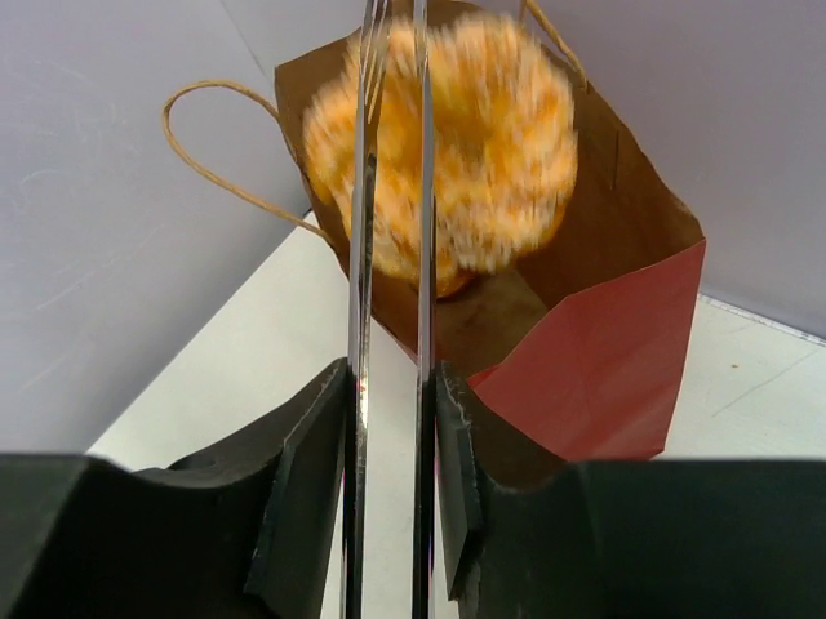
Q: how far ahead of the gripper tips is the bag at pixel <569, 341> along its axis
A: 4.9 centimetres
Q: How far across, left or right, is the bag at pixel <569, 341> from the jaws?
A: 7.4 centimetres right
